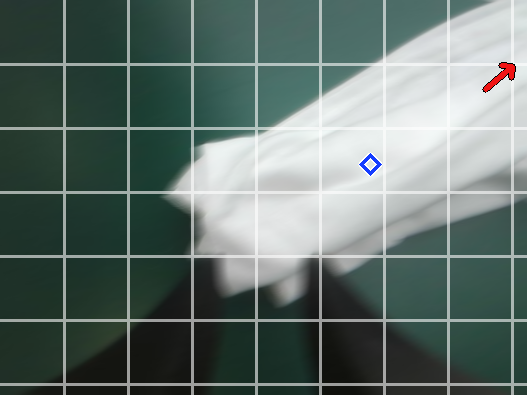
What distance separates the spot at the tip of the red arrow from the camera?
Approx. 30.6 centimeters
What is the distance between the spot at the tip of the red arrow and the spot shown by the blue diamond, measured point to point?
Approx. 13.8 centimeters
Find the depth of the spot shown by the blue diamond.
Approx. 27.5 centimeters
